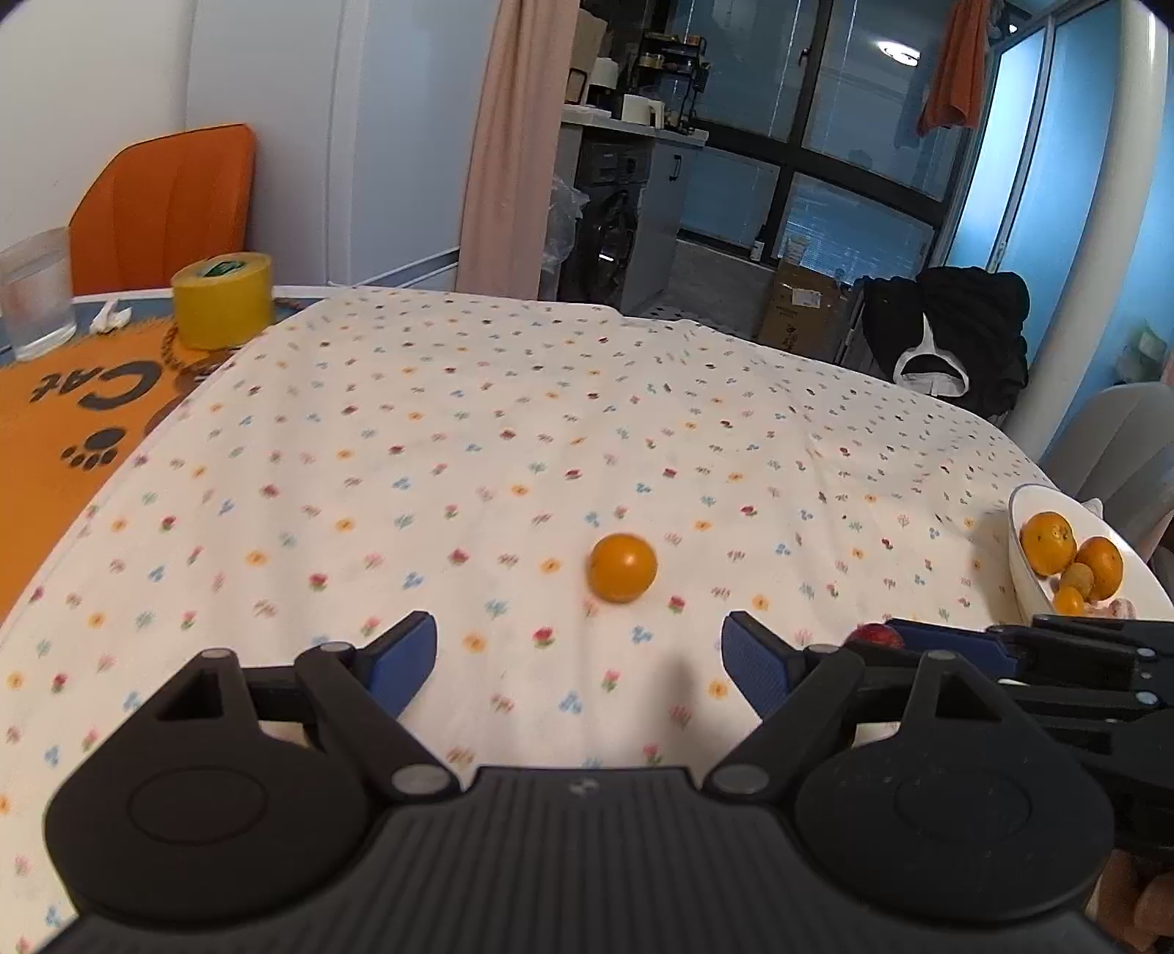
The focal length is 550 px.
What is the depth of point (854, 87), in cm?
182.0
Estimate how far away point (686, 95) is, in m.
2.108
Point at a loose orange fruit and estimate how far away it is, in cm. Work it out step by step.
Position in the image: (622, 567)
Opposite edges: (605, 601), (637, 536)
Apparent size = √((637 - 605)² + (601 - 536)²) = 72 px
True size ≈ 2.7 cm
Distance = focal length × true size / apparent size = 550 × 2.7 / 72 = 20.6 cm
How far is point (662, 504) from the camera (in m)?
0.259
